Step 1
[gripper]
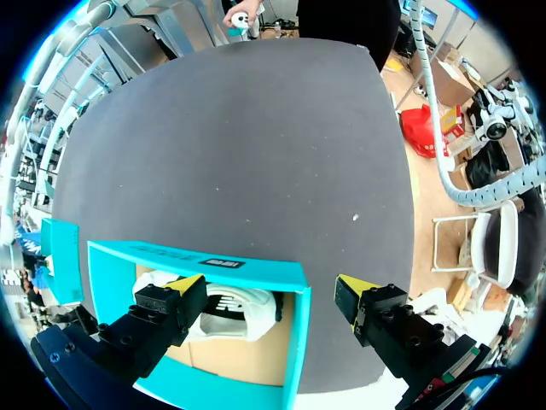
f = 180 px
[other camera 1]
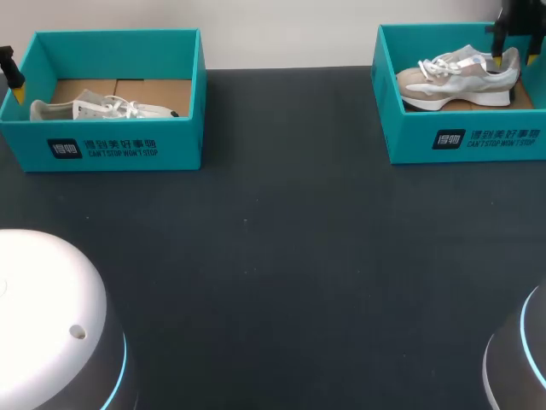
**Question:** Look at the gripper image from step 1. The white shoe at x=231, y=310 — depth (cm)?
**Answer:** 24.5 centimeters

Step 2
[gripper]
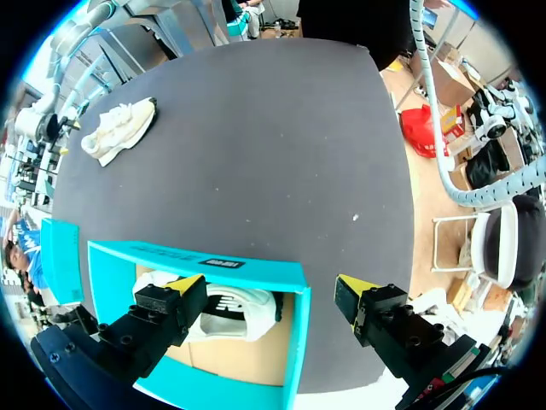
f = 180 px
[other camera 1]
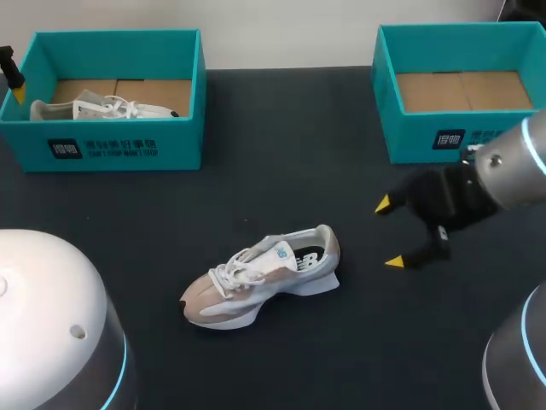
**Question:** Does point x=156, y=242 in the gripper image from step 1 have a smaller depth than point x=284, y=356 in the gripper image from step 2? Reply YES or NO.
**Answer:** NO

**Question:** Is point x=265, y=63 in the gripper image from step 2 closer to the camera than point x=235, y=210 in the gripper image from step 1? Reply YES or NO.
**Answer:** NO

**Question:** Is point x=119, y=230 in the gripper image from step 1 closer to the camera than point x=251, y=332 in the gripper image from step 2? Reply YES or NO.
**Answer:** NO

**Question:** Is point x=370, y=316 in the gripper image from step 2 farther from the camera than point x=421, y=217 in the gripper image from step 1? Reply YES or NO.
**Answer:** NO

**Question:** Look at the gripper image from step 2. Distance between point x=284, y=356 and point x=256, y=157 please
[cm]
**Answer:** 39.0 centimeters

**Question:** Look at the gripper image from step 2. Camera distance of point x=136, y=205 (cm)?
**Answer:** 34.4 centimeters

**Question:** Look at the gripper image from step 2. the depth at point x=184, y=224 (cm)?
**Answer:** 32.3 centimeters

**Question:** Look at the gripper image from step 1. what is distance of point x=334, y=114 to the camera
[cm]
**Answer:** 32.5 centimeters

